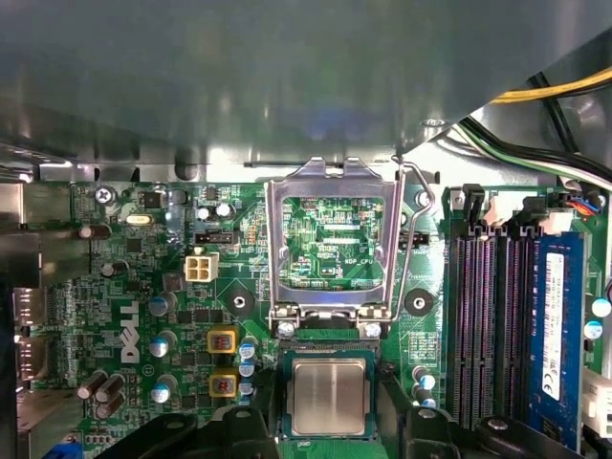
Input: How far away from the viewer does the blue memory stick at pixel (555, 324) sit? Write numbers in words.
Output: Fourteen centimetres
Input: what depth is the cpu at pixel (329, 398) at
Write numbers in words.
Output: Fifteen centimetres
Input: Which is nearest the camera out of the point at (424, 326) and the point at (453, 437)?
Output: The point at (453, 437)
Input: Checking: how far is the raised load plate at pixel (333, 240) from my camera right now? Write numbers in words.
Output: Sixteen centimetres
Input: Estimate depth: the point at (347, 80). Write numbers in words.
Output: Six centimetres
Input: Looking at this photo, would you say the point at (461, 81) is nearer to the camera than the point at (323, 207)? (yes/no)
Output: Yes
Input: The point at (85, 389) is how far from the camera? Write numbers in words.
Output: Fifteen centimetres
